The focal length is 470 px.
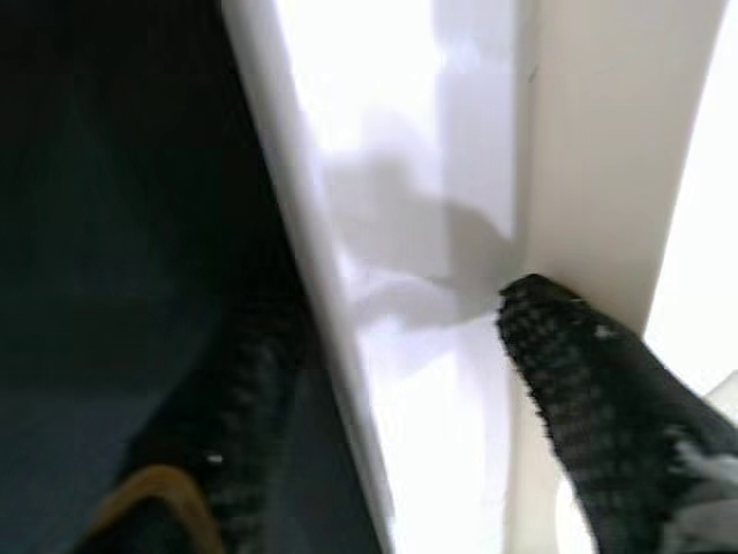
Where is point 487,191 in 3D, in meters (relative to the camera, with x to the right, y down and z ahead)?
(0.024, -0.016, 0.094)

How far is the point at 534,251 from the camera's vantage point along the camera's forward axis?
98 mm

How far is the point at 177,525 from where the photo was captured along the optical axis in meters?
0.072

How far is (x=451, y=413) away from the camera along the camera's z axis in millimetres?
122

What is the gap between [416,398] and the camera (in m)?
0.112

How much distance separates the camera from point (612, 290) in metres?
0.087

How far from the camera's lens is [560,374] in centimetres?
8.5

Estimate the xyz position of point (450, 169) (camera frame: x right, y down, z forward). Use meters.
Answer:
(0.016, -0.020, 0.090)

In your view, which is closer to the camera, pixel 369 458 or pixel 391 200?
pixel 391 200

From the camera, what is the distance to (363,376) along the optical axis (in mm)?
104

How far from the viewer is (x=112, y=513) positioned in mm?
65

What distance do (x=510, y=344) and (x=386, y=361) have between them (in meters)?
0.027

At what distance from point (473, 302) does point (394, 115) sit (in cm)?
4.4

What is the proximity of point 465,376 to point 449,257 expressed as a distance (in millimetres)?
34

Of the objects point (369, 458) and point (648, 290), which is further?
point (369, 458)

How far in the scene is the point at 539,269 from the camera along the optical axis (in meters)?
0.098

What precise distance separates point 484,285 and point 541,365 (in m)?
0.021

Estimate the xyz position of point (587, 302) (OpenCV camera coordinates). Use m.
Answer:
(0.041, 0.006, 0.087)

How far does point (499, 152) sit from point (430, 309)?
0.035 meters
